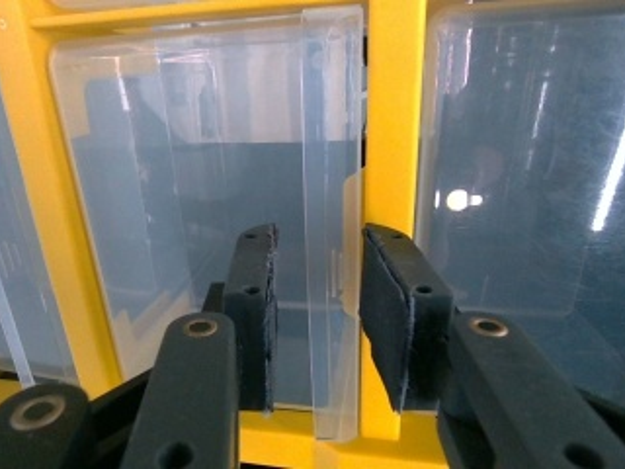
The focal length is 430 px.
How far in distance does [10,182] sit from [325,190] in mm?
91

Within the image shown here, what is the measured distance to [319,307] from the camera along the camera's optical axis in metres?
0.093

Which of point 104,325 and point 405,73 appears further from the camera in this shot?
point 104,325

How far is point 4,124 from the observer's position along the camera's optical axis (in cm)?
10.8

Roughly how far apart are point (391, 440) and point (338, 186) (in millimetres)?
86

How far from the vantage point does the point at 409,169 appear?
0.331 ft

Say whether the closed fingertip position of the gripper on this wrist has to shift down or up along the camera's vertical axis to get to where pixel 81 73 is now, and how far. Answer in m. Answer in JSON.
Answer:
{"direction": "up", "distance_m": 0.042}

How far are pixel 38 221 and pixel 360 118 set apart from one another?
95mm

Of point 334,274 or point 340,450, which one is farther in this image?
point 340,450

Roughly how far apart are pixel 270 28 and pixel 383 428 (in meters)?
0.112

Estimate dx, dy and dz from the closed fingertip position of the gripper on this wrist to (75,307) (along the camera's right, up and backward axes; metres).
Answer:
(-0.067, -0.014, -0.001)

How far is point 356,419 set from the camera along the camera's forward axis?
12.7 cm

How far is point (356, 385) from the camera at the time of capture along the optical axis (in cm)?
10.9

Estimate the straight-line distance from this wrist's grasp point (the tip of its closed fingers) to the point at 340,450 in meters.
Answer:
0.060

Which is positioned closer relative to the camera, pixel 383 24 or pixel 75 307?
pixel 383 24

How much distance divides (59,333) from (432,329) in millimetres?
107

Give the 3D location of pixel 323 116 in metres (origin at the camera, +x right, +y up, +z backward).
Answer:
(0.002, 0.023, -0.081)

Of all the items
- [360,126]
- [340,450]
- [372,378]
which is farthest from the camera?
[340,450]

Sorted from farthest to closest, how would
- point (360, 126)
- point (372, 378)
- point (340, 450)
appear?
point (340, 450) > point (372, 378) > point (360, 126)

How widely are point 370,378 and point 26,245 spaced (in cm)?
10.5

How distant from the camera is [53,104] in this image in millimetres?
97

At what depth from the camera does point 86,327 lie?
113 mm

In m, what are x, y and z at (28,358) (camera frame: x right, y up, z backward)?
(-0.085, -0.037, -0.121)

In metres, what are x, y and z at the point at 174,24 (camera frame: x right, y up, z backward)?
(-0.029, 0.044, -0.086)

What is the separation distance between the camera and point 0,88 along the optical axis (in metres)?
0.103

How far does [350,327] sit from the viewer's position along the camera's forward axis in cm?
9.6

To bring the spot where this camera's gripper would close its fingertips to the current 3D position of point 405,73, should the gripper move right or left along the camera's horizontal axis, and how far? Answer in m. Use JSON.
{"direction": "right", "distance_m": 0.019}
